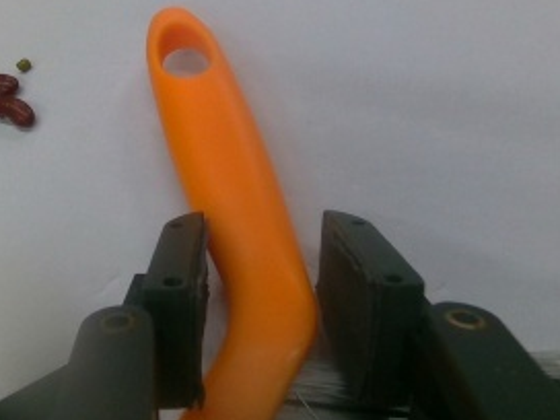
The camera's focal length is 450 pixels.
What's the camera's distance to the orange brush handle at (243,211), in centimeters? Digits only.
9.4

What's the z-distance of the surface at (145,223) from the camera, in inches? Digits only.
4.8

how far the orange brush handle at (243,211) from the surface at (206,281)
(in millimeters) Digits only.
17

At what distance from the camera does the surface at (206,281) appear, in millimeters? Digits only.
89

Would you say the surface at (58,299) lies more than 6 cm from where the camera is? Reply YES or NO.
YES.

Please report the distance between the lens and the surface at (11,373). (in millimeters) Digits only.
101

